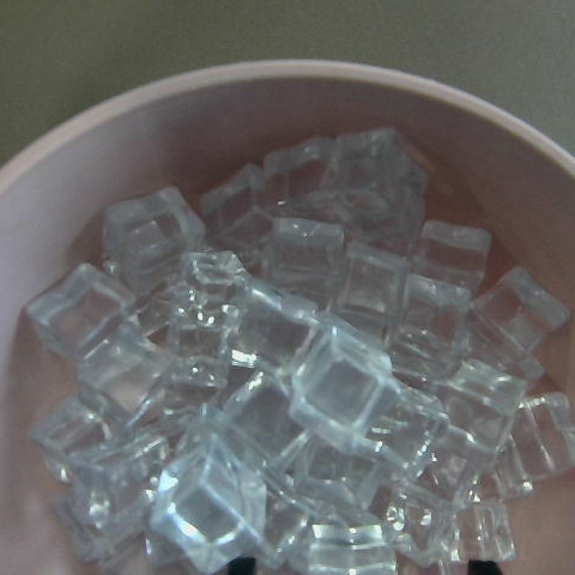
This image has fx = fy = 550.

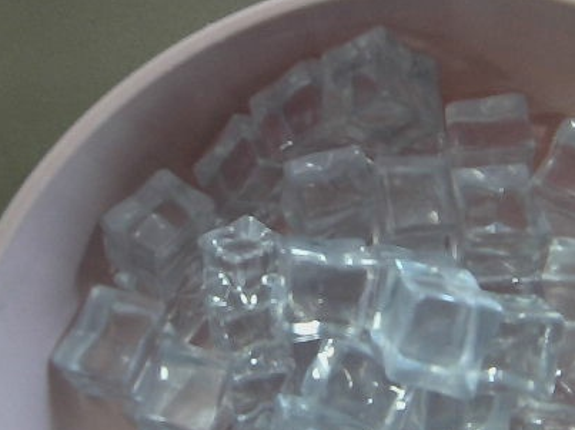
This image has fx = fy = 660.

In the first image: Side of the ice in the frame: left.
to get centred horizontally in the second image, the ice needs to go right.
